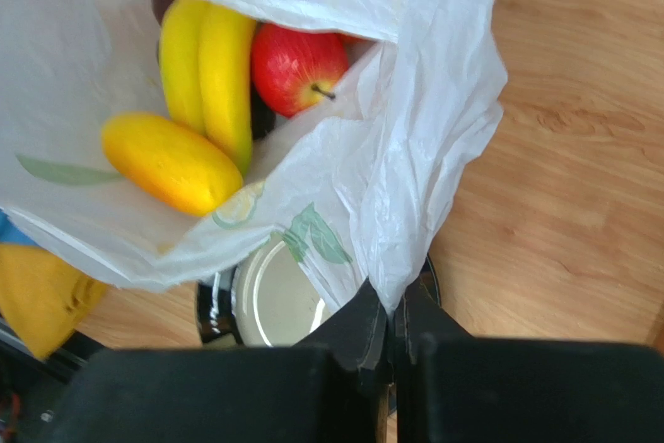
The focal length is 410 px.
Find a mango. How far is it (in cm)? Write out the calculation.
Position in the image: (169, 163)
Edges: (149, 194), (190, 129)
Span in pixels = √((190 − 149)² + (194 − 129)²) = 77 px
True span ≈ 5.5 cm
Depth = focal length × true span / span in pixels = 410 × 5.5 / 77 = 29.3 cm
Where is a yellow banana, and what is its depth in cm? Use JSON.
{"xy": [212, 67], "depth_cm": 28.8}
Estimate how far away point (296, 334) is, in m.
0.370
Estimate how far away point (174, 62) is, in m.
0.301
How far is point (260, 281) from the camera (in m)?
0.377
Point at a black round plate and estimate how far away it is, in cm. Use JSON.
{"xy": [210, 312], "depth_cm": 37.0}
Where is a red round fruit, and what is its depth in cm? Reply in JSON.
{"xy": [292, 62], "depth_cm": 30.9}
